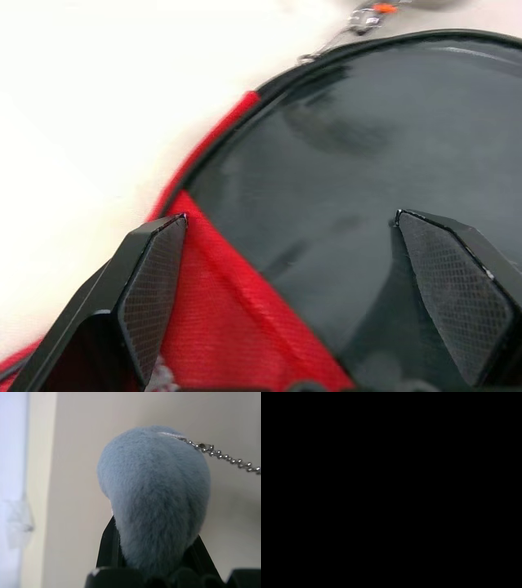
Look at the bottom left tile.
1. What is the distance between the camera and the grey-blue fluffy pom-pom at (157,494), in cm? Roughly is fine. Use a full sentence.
Measured from the camera, the grey-blue fluffy pom-pom at (157,494) is 6 centimetres away.
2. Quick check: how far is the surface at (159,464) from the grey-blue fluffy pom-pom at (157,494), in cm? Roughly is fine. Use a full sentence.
The grey-blue fluffy pom-pom at (157,494) lies at a distance from the surface at (159,464) of about 1 centimetre.
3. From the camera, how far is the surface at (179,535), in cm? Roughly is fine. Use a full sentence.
The z-distance from the camera to the surface at (179,535) is 6 centimetres.
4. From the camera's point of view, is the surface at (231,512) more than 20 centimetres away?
No
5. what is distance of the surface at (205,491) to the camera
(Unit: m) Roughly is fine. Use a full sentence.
From the lens, the surface at (205,491) is about 0.06 metres away.
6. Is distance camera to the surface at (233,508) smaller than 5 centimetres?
No
